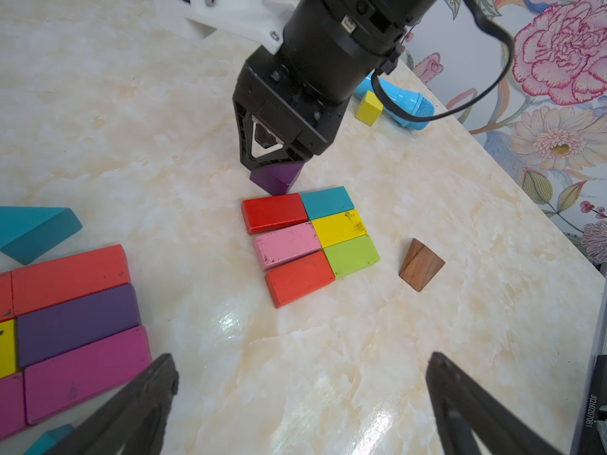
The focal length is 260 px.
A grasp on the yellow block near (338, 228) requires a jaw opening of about 2.8cm.
